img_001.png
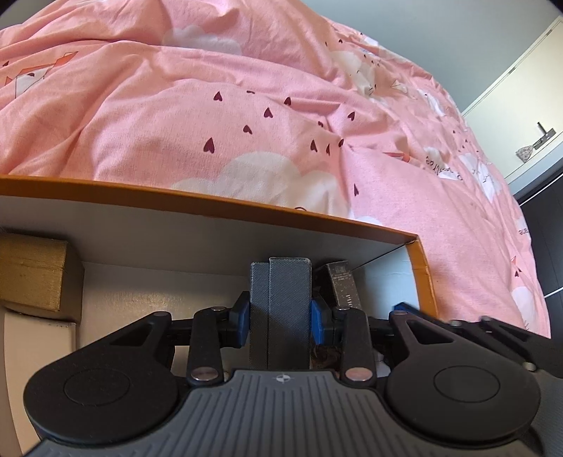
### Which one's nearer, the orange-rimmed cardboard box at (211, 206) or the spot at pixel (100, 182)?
the spot at pixel (100, 182)

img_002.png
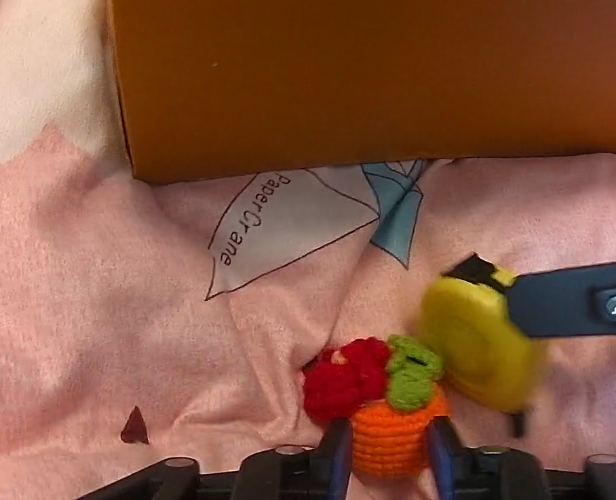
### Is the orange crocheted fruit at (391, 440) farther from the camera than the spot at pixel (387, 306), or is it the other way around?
the spot at pixel (387, 306)

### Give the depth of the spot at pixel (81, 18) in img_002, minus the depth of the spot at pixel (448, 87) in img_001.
-144.6cm

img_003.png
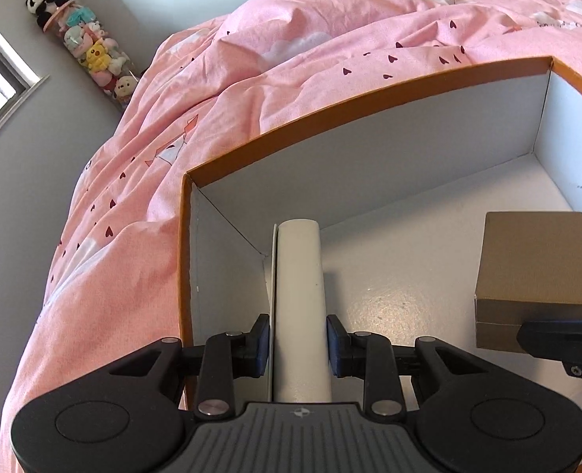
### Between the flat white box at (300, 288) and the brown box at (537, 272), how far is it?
11.5cm

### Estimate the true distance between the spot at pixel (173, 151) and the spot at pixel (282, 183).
24.2cm

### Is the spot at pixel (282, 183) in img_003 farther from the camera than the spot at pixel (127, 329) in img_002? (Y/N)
Y

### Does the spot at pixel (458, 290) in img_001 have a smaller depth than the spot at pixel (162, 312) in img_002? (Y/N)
N

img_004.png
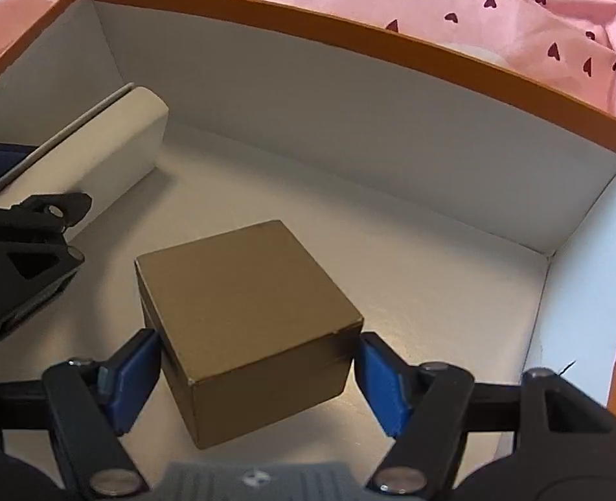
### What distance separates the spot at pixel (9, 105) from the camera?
21.0cm

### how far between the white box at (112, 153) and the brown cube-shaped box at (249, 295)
13.2cm

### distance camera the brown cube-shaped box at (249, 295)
13.8cm

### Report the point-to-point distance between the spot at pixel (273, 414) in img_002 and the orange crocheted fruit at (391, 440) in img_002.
4.7cm

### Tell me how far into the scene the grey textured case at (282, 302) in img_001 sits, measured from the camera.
13.2cm

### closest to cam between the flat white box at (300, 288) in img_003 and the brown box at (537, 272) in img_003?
the brown box

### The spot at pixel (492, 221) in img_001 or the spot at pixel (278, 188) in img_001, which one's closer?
the spot at pixel (278, 188) in img_001

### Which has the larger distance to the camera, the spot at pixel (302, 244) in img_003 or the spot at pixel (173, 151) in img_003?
the spot at pixel (173, 151) in img_003

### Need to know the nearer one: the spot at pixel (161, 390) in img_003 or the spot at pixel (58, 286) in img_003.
the spot at pixel (161, 390) in img_003

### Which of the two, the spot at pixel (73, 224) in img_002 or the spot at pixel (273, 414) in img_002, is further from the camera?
the spot at pixel (273, 414) in img_002

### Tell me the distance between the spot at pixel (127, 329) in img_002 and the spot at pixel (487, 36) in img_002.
13.5cm

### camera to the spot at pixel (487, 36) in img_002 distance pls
13.8cm

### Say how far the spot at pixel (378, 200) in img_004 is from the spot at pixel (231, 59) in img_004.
11.7cm

